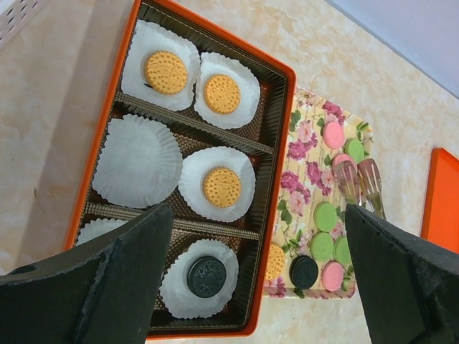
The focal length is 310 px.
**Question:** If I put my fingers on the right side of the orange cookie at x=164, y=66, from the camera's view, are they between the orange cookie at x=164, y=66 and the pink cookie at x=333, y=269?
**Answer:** yes

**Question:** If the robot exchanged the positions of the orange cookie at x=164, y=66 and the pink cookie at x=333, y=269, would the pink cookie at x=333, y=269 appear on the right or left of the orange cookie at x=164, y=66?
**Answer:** left

